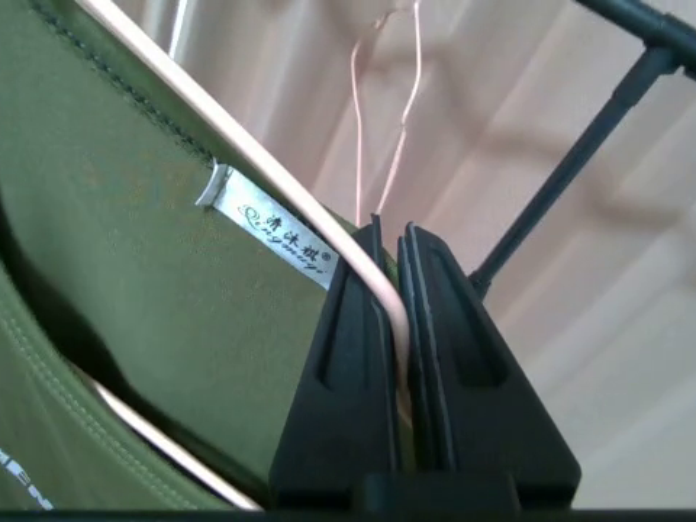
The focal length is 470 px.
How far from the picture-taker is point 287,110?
69.9 cm

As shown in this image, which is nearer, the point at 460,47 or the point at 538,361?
the point at 460,47

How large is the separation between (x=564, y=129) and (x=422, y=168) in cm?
19.8

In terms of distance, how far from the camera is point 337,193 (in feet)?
2.52

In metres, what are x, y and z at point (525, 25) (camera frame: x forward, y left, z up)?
(0.546, -0.209, 0.277)

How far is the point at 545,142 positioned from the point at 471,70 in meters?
0.14

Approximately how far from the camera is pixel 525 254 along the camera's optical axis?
736 millimetres

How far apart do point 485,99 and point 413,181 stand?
158 mm

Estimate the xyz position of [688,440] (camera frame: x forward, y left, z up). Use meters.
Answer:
(0.700, -0.519, -0.273)

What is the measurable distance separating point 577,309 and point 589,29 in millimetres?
432

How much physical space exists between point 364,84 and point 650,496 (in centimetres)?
81.8

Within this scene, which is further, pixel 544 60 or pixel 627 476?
pixel 627 476

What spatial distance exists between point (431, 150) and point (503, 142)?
0.10 meters

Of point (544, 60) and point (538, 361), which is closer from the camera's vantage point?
point (544, 60)

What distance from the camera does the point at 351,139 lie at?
69.9 cm

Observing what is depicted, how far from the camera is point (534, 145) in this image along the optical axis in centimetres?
63.1

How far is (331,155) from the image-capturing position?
0.72 m

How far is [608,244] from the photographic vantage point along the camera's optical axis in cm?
69.0

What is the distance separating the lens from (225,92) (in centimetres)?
71.7

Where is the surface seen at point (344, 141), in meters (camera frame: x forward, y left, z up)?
(0.701, 0.004, 0.177)

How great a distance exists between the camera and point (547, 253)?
72.5 centimetres
